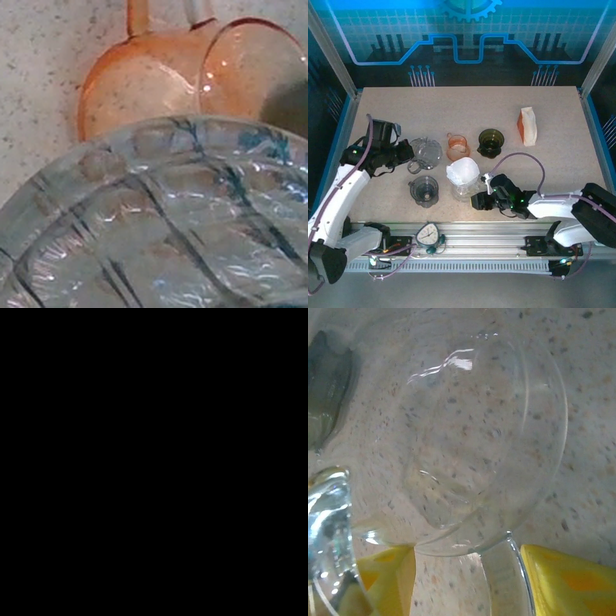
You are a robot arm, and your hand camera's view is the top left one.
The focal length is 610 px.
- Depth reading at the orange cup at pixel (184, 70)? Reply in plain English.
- I'd estimate 28.0 centimeters.
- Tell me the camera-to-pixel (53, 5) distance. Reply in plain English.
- Depth: 32.8 centimeters.
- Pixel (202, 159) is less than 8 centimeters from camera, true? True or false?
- False
